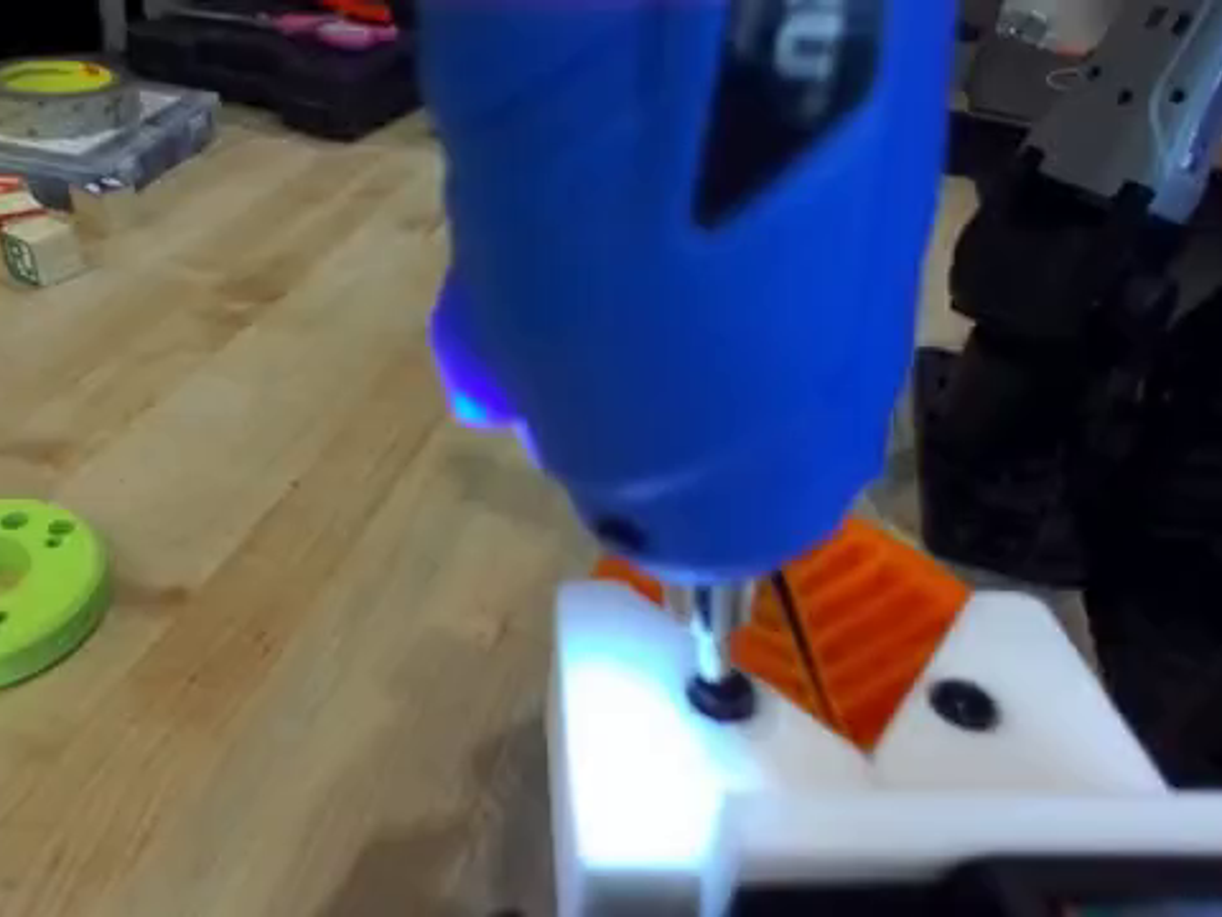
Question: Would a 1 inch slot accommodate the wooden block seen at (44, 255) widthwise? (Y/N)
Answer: N

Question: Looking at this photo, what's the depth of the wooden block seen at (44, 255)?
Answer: 21.3 inches

